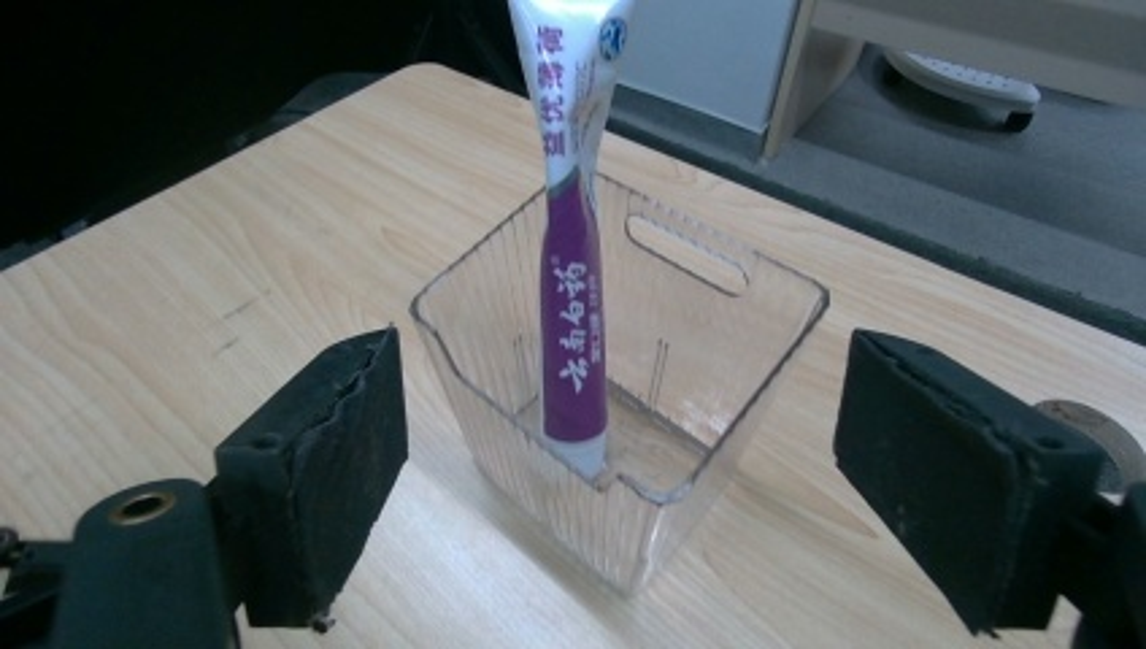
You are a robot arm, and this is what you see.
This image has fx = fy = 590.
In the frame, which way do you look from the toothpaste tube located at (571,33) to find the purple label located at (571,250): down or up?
Down.
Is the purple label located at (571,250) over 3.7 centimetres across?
No.
